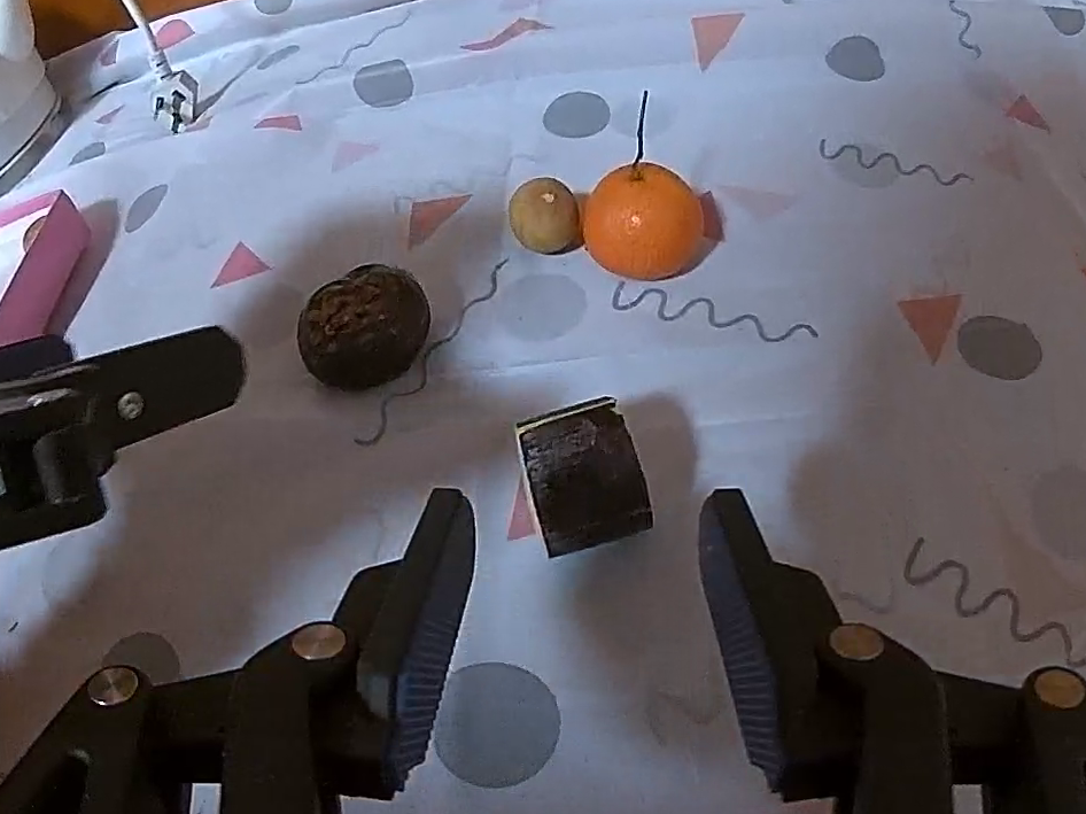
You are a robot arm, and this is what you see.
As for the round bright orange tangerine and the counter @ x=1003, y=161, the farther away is the counter.
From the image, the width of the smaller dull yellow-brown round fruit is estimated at 25 mm.
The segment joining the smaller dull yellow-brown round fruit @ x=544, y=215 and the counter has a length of 205 mm.
